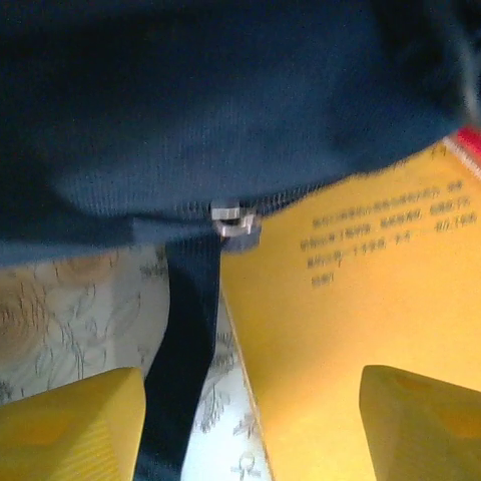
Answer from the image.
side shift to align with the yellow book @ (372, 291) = right 46 mm
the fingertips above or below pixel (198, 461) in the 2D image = above
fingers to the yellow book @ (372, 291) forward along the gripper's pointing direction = 55 mm
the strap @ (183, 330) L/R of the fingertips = left
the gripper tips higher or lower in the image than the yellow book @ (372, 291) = lower
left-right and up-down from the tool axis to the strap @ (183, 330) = left 26 mm / down 28 mm
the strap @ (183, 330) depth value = 155 mm
